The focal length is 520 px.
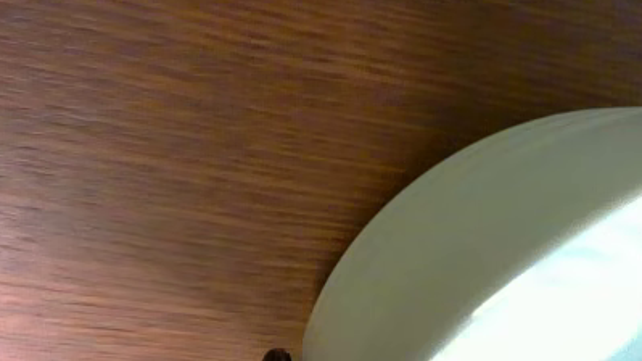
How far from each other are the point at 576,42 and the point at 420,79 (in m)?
0.028

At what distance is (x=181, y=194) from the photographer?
9.5 cm

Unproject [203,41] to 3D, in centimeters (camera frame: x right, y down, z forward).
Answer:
(-1.9, -2.3, 8.5)

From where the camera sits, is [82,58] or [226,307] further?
[226,307]

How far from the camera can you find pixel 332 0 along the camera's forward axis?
0.279 ft

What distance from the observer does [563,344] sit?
11.5 cm

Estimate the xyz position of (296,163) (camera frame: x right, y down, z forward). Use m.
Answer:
(-0.004, -0.003, 0.095)

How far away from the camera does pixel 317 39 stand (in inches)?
3.43

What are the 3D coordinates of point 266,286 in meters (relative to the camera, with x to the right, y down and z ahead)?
(-0.011, 0.021, 0.104)

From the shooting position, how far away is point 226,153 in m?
0.093

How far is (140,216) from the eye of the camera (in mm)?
96

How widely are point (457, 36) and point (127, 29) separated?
0.179 ft

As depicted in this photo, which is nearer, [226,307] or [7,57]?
[7,57]

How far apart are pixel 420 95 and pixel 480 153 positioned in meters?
0.015

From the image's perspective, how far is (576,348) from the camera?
116 mm

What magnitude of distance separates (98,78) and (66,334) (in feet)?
0.176

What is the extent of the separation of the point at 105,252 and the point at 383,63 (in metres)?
0.062

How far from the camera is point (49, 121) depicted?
0.088 meters

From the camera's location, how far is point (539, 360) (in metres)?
0.116

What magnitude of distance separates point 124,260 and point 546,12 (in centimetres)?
8.8
